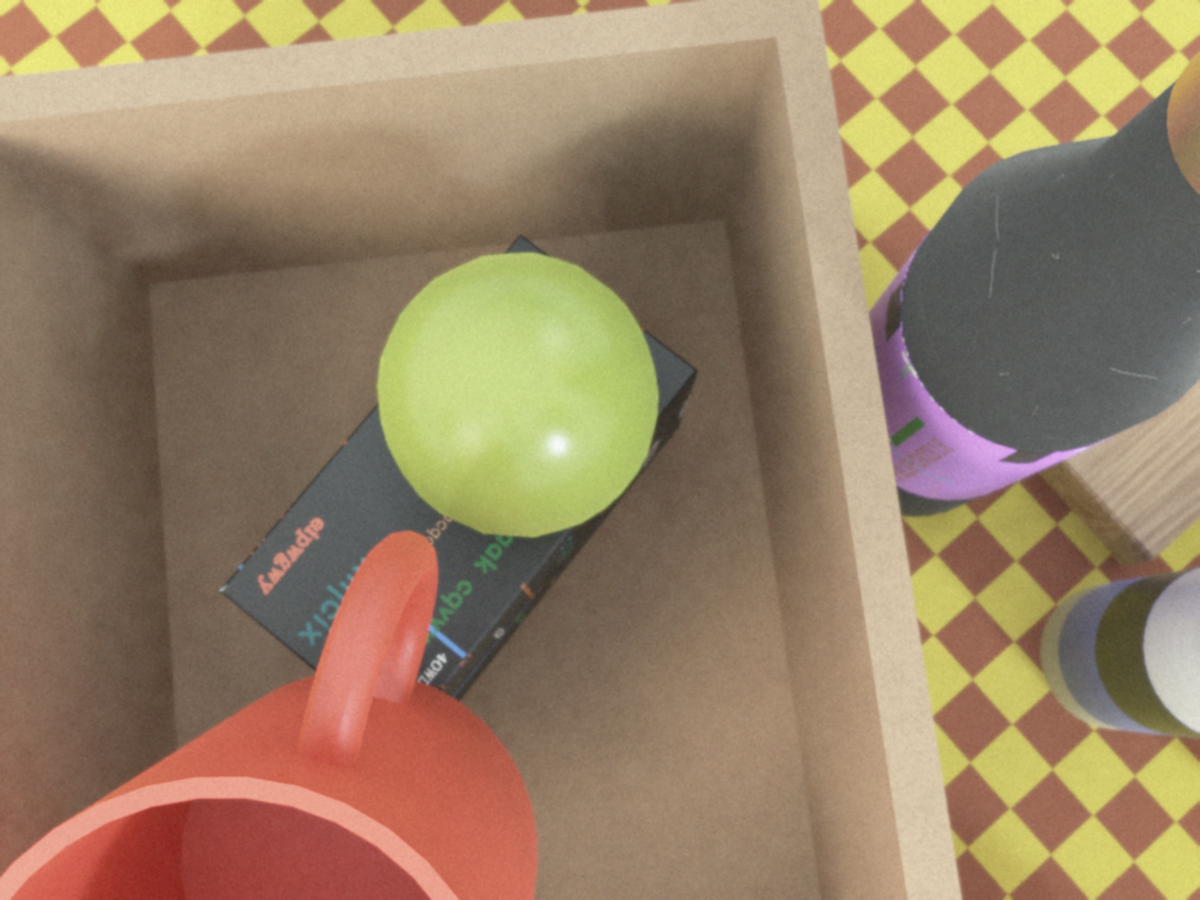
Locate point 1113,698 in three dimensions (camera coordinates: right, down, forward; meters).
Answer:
(0.134, 0.065, 0.338)

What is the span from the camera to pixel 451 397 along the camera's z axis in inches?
10.10

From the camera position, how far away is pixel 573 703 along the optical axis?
37.8cm

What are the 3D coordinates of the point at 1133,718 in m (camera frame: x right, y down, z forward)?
(0.138, 0.070, 0.336)

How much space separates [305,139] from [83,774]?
15.9 centimetres

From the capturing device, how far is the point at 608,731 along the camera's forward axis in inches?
14.81

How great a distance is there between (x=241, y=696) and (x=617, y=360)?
0.179 m

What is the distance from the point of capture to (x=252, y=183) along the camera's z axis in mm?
333

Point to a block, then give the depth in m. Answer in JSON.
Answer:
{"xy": [1137, 483], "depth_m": 0.370}

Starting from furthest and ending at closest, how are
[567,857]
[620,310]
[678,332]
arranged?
[678,332]
[567,857]
[620,310]

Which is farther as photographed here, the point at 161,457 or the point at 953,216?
the point at 161,457

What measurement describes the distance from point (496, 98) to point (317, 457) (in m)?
0.136

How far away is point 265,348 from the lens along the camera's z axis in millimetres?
395

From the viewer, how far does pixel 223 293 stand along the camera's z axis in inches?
15.68

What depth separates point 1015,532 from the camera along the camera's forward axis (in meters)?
0.390

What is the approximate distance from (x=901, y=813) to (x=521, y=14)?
279 mm

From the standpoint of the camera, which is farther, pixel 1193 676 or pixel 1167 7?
pixel 1167 7

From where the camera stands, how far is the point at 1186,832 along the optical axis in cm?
37.5
